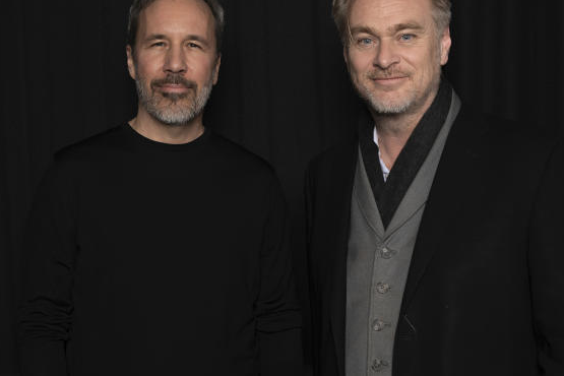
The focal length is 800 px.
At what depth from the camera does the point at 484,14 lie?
260 cm

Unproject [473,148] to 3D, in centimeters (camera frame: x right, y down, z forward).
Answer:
(40, -8, 168)

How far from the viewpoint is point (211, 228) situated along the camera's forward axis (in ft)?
6.20

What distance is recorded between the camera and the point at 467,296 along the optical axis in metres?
1.60

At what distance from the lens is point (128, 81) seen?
9.98 feet

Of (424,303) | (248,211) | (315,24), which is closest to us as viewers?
(424,303)

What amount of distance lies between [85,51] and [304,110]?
2.78 ft

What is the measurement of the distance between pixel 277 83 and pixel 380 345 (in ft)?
4.90

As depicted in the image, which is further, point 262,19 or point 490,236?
point 262,19

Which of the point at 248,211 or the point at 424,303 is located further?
the point at 248,211

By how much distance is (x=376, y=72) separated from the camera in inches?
69.3

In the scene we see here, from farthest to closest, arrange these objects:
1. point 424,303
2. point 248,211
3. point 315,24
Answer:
point 315,24 > point 248,211 > point 424,303

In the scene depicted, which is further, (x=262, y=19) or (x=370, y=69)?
(x=262, y=19)

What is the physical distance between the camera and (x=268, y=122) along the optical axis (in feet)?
9.67

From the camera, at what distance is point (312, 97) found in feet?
9.63

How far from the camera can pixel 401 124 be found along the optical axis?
1777 millimetres

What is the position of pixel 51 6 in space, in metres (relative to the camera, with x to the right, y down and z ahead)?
(-0.86, -0.68, 3.04)

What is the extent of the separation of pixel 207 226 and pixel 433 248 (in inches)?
22.0

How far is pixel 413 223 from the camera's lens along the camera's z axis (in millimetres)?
1679

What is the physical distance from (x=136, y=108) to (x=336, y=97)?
29.0 inches

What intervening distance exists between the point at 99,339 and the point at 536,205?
3.27 feet

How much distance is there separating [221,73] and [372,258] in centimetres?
142

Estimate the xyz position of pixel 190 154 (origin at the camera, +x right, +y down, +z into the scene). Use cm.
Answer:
(-22, -8, 194)
